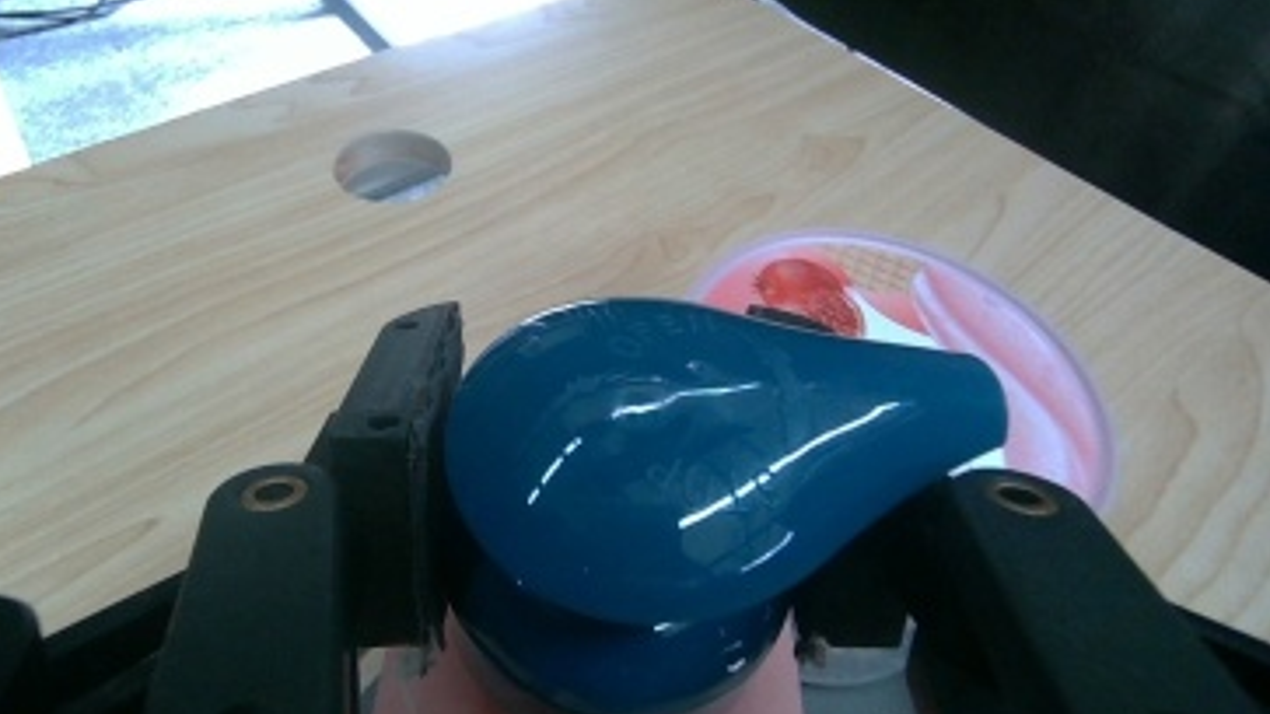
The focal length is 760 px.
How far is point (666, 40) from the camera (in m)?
0.403
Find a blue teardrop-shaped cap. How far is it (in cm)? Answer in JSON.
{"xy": [683, 439], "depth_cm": 7.4}
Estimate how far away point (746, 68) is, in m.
0.387
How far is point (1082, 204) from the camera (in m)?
0.328
